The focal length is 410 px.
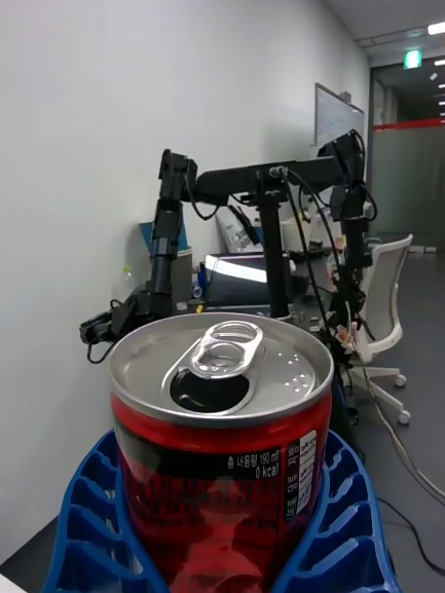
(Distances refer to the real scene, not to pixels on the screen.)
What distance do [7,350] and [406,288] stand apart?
421.3 cm

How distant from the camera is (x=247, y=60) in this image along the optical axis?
2.554m

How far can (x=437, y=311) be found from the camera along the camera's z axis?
3.694 metres

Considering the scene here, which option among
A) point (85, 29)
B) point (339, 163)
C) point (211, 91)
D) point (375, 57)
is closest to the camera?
point (339, 163)

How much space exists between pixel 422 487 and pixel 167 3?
2.404 metres

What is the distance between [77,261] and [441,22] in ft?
17.278

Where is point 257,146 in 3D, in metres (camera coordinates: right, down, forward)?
(0.238, -1.028, 2.768)

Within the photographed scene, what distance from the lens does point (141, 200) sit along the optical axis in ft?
5.871

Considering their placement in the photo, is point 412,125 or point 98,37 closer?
point 98,37

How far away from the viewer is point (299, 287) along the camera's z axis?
1.937 m

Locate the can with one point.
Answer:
(222, 459)

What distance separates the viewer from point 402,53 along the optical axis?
5522 mm

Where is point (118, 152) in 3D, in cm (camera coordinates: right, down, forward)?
(-42.5, -58.9, 164.4)

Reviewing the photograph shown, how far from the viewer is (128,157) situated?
169.9 cm

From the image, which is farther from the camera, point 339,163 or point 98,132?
point 98,132

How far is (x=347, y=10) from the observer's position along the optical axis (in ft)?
13.400

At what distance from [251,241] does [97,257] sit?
108.2 centimetres

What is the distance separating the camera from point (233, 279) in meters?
1.699
